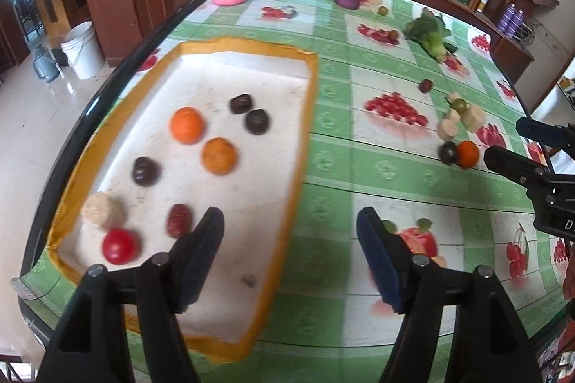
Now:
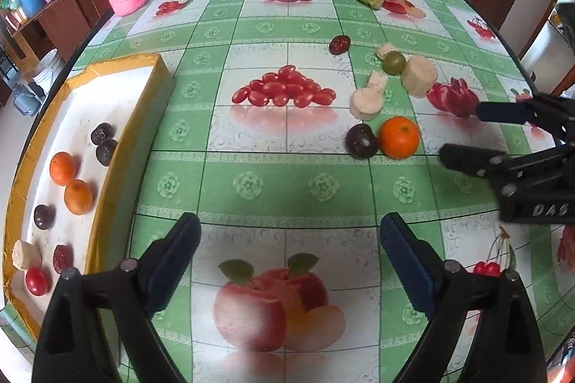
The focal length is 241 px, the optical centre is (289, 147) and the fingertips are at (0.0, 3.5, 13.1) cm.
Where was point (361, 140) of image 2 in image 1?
[448, 152]
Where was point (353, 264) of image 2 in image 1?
[449, 228]
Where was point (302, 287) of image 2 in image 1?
[425, 241]
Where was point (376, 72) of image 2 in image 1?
[453, 110]
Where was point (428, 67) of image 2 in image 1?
[480, 112]
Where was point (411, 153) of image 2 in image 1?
[472, 166]
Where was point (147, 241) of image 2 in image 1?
[309, 205]
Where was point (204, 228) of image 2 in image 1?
[359, 196]
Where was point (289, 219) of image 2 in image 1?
[413, 195]
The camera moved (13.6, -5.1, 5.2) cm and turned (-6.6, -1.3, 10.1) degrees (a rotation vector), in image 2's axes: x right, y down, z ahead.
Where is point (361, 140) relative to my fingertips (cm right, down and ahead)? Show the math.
Match in image 1: (448, 152)
Lens distortion: too large to triangulate
Depth by eye ≈ 17.6 cm
Right of the camera ≈ 5.4 cm
Down from the camera ≈ -0.6 cm
From the fingertips = (right, down, depth) - fingertips = (5.4, -0.6, 17.6) - (0.0, 3.5, 13.1) = (5.4, -4.1, 4.5) cm
Is that point where the fingertips would close? no
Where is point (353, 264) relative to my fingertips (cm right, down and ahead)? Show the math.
Match in image 1: (449, 228)
Lens distortion: too large to triangulate
Depth by eye ≈ 15.0 cm
Right of the camera ≈ 4.5 cm
Down from the camera ≈ 8.1 cm
From the fingertips = (right, down, depth) - fingertips = (4.5, 8.1, 15.0) - (0.0, 3.5, 13.1) = (4.5, 4.6, 1.9) cm
Is that point where the fingertips would close? no
